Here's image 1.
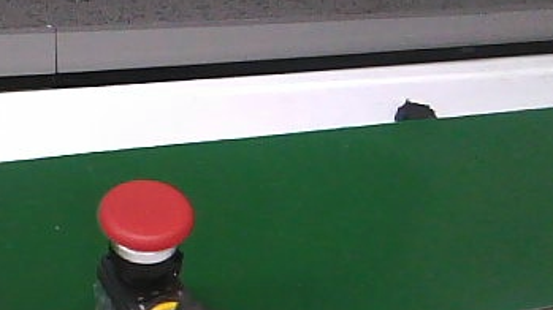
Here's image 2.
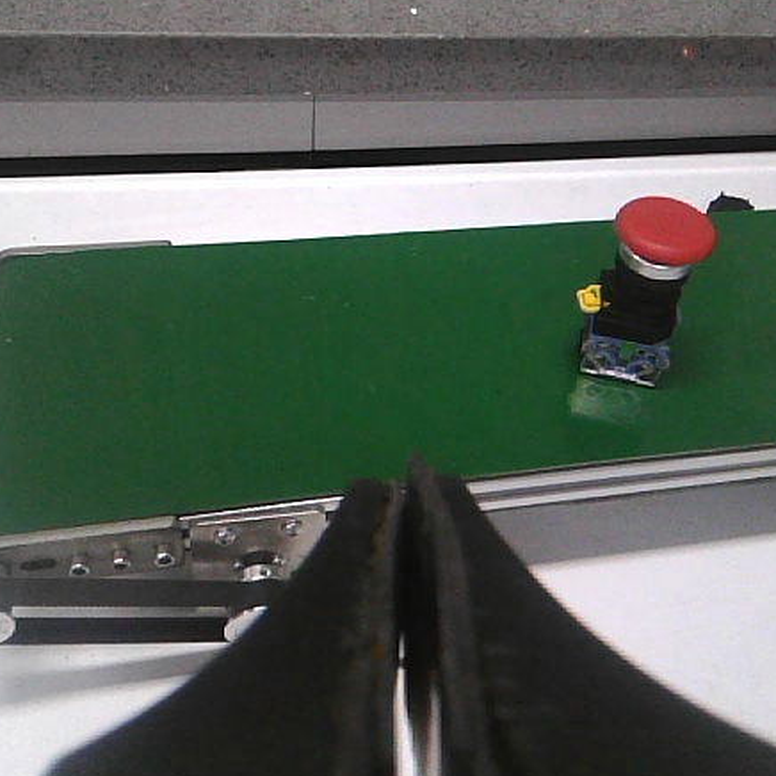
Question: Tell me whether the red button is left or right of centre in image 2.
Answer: right

